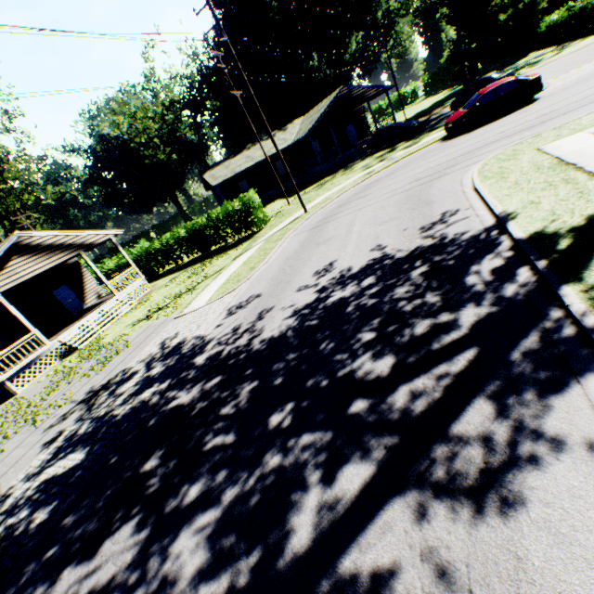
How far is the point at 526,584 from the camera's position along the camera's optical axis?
2445 mm

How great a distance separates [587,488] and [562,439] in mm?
494

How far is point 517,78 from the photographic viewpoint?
648 inches

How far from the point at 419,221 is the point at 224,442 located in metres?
8.65

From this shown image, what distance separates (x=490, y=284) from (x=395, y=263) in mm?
2726

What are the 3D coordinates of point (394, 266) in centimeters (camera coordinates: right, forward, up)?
(263, 797, 81)

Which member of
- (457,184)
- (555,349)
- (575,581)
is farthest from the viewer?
(457,184)

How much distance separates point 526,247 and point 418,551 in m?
5.73

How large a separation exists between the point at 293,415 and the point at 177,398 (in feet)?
12.1

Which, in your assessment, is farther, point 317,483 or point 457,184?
point 457,184

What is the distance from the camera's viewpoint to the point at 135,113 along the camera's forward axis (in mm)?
41750

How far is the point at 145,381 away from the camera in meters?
8.97

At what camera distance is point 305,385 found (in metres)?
5.66

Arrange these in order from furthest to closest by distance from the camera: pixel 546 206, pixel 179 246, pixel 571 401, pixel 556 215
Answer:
pixel 179 246 > pixel 546 206 > pixel 556 215 > pixel 571 401

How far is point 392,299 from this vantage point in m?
6.75

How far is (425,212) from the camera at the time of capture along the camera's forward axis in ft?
33.7

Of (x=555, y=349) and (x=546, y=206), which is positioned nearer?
(x=555, y=349)

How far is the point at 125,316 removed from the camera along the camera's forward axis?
18484mm

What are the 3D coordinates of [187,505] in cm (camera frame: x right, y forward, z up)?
(-170, 460, -323)

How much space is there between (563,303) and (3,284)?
72.2 ft

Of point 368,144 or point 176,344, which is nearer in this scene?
point 176,344

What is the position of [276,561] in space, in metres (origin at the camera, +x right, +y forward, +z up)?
(-0.24, 3.40, -3.04)

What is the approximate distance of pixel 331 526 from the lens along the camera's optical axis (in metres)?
3.45
